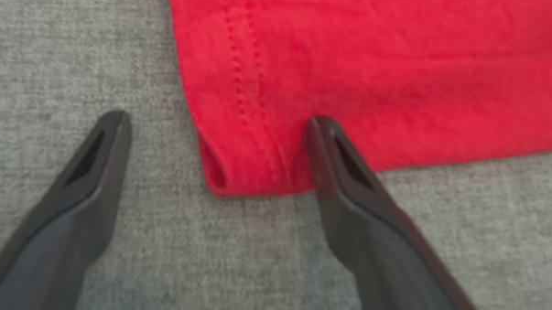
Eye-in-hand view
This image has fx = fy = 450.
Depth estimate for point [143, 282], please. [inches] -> 3.5 in.
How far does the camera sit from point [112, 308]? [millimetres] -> 86 mm.
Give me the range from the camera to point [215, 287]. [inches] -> 3.6 in.
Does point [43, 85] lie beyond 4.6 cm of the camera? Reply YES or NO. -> YES.
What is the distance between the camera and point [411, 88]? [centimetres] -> 11.5 cm.
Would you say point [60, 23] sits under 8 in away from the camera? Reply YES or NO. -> YES.
